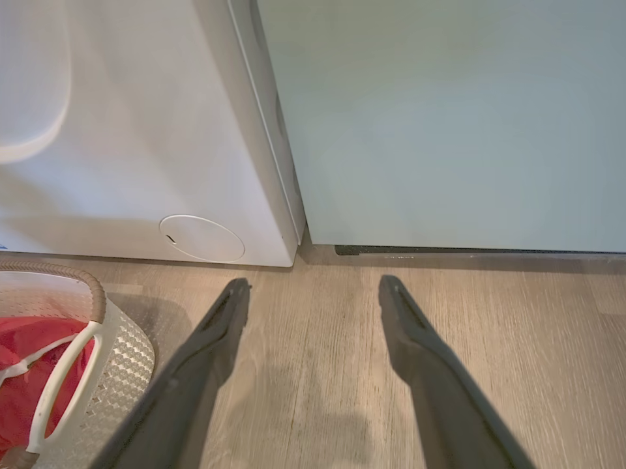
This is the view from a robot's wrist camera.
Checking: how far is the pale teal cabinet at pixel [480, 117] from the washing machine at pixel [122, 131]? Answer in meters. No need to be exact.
0.29 m.
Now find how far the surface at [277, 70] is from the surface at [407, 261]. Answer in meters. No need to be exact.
0.33 m.
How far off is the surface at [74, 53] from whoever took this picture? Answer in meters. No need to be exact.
0.22 m.
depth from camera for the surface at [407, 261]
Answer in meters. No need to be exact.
0.46 m.
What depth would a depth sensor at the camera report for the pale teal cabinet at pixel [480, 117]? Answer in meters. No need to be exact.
0.23 m.
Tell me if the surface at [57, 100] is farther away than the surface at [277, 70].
Yes.
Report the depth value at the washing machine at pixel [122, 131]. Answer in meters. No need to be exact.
0.27 m.
